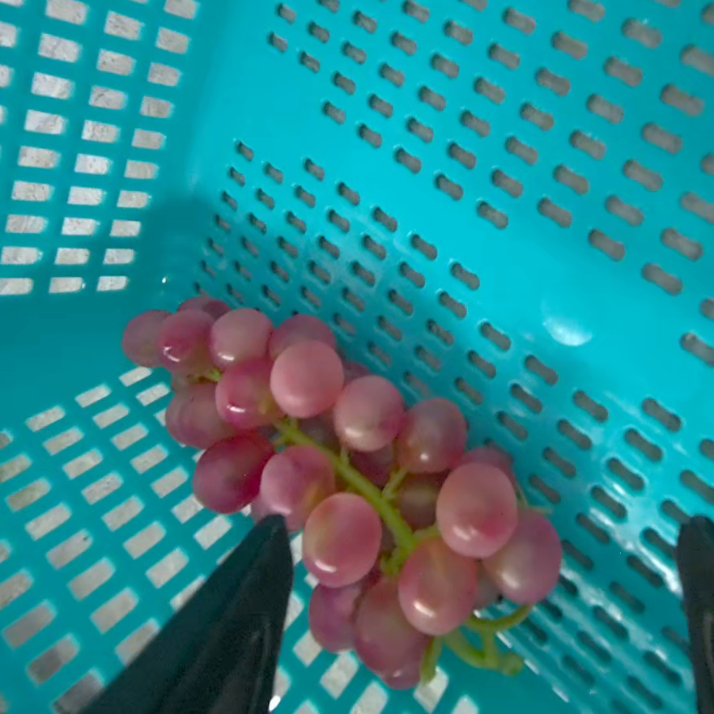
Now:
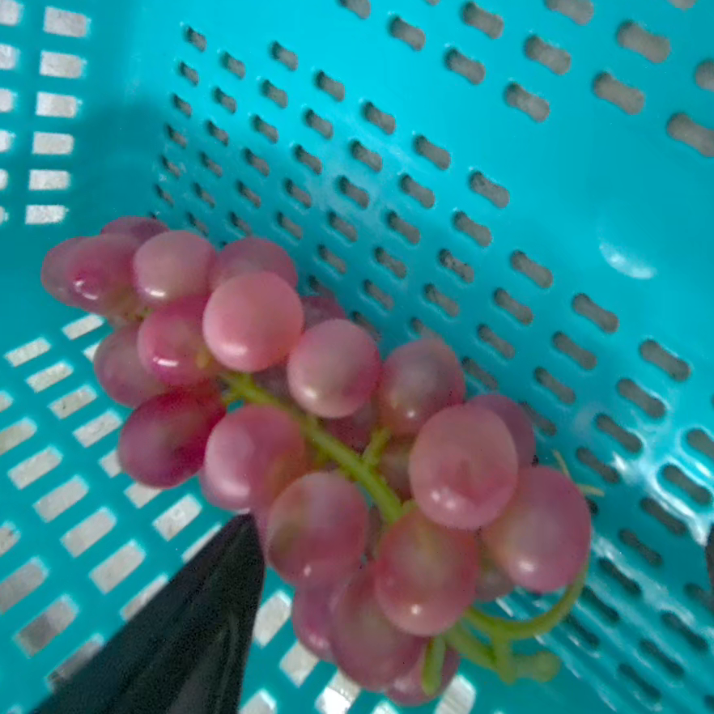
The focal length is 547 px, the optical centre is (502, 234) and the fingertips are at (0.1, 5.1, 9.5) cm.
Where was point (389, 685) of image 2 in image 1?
[393, 671]
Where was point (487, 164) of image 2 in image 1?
[464, 258]
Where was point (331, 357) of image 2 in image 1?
[368, 408]
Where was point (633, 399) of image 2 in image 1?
[569, 435]
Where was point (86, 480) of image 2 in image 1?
[141, 499]
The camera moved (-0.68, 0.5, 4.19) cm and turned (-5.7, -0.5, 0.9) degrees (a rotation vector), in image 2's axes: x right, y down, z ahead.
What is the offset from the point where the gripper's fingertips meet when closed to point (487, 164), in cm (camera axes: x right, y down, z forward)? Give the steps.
In image 1: (464, 258)
Lens distortion: small, but non-square pixels can throw off triangulation
Depth by eye ≈ 11.8 cm
Right of the camera = (x - centre x) × depth / focal length = (487 - 502) × 11.8 / 547 = -0.3 cm
Down from the camera = (y - centre y) × depth / focal length = (164 - 234) × 11.8 / 547 = -1.5 cm
Offset = (right, down, depth) - fingertips = (-0.3, -1.5, 11.8) - (0.1, 5.1, 9.5) = (-0.4, -6.6, 2.3) cm
Between the fingers? no
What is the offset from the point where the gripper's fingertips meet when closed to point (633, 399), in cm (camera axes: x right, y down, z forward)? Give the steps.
In image 1: (569, 435)
Lens distortion: small
With the camera's turn undone = (569, 435) rotated by (5.7, 0.5, -0.9) degrees = (574, 374)
Disparity in x = 574 - 633 = -59 px
Pixels from centre = 574 - 502 = 72 px
Depth = (focal length × move right - pixels from centre × move ahead) / disparity = (547 × (-0.68) - 72 × 4.19) / (-59) = (-371.96 - 301.68) / (-59) = -673.64 / (-59) = 11.4 cm
Right of the camera ≈ 2.7 cm
Down from the camera ≈ 3.2 cm
Offset = (right, down, depth) - fingertips = (2.7, 3.2, 11.4) - (0.1, 5.1, 9.5) = (2.6, -1.9, 1.9) cm
Between the fingers? no
